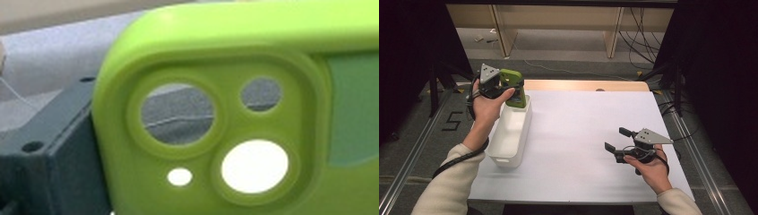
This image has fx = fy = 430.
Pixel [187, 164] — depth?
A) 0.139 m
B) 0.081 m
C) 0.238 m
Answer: B)
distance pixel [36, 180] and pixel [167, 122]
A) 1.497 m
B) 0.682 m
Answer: A)
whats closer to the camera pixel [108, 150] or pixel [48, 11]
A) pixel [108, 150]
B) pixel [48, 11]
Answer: A)
